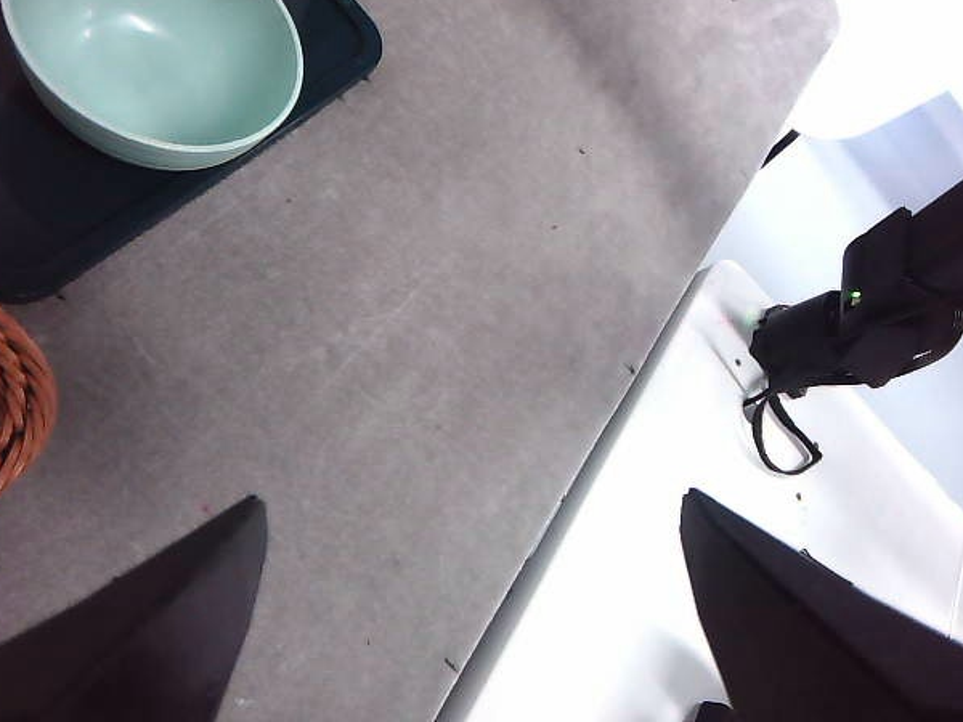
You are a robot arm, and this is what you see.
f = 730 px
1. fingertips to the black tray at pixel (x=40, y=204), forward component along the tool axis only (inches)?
8.4 inches
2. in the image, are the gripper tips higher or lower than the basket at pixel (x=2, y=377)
lower
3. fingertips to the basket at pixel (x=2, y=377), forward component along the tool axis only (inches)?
4.7 inches
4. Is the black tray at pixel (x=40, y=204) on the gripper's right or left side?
left
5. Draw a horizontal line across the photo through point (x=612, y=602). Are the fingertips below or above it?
above
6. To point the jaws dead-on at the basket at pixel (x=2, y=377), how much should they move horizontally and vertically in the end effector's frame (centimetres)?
left 15.9 centimetres and down 2.8 centimetres
